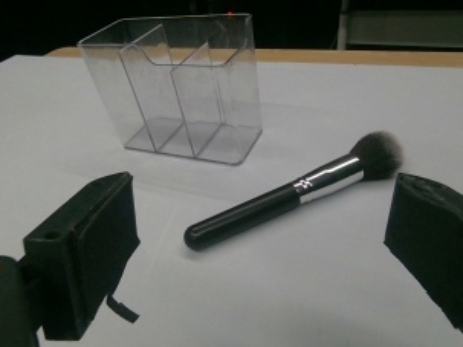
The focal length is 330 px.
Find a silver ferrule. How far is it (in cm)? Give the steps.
Position in the image: (339, 173)
Edge pixels: (297, 193), (360, 164)
Span in pixels = √((360 − 297)² + (193 − 164)²) = 69 px
Real span ≈ 5.0 cm
Depth = focal length × real span / span in pixels = 330 × 5.0 / 69 = 23.9 cm
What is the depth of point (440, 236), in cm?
7.8
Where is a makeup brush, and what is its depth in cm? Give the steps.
Position in the image: (372, 162)
Edge pixels: (193, 248), (400, 145)
Span in pixels = √((400 − 193)² + (248 − 145)²) = 231 px
Real span ≈ 15.7 cm
Depth = focal length × real span / span in pixels = 330 × 15.7 / 231 = 22.4 cm
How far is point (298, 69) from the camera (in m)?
0.40
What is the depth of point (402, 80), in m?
0.35
